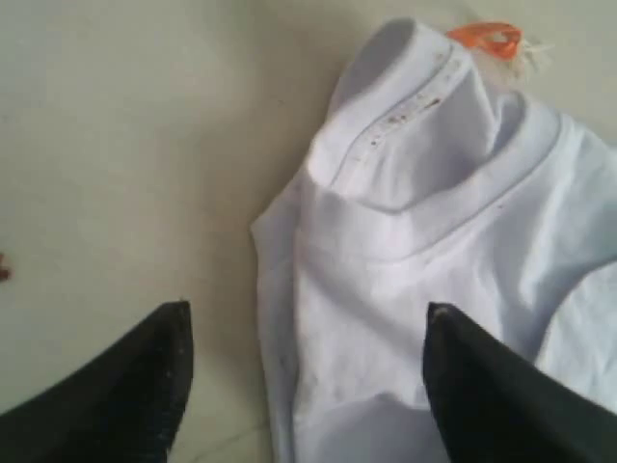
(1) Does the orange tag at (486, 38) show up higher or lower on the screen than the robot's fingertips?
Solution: higher
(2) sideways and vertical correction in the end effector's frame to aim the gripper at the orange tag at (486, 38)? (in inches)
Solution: 3.0 right; 2.7 up
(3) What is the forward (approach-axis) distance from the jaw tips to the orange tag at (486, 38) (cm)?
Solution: 12.3
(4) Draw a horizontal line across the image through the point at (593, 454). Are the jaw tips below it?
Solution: no
